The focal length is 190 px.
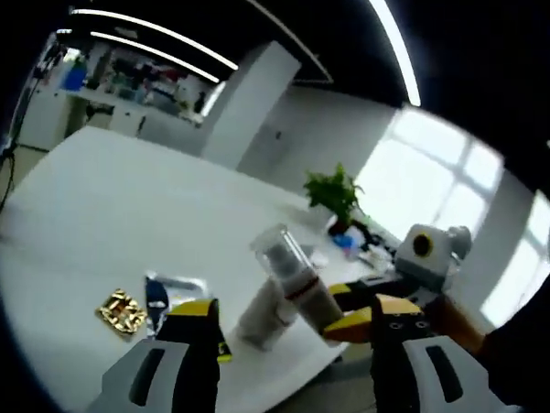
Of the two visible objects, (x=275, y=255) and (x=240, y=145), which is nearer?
(x=275, y=255)

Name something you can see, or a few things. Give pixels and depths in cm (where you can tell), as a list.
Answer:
- white table (76, 220)
- gold packet (121, 309)
- white tube (258, 319): 23.4 cm
- potted plant (334, 189): 104.9 cm

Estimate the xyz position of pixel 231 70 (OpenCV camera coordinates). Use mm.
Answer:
(-1035, -3125, 3590)

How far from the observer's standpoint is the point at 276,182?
120.41 inches

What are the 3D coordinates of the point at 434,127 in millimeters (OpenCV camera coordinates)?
(1969, -1038, 1688)

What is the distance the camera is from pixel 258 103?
101.33 inches

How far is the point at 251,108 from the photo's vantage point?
8.419 ft

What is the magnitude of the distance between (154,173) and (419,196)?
2.380 m

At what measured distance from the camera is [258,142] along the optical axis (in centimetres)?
342.9

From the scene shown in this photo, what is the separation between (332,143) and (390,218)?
4.267 ft

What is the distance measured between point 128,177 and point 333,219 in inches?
43.27

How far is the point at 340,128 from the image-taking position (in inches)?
99.26

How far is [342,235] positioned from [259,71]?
2.463m

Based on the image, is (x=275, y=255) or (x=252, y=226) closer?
(x=275, y=255)

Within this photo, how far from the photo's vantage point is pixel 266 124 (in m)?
3.382

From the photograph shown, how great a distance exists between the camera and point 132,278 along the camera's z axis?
229 mm

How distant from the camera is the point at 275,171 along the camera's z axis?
10.212ft

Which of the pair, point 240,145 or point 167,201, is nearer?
point 167,201
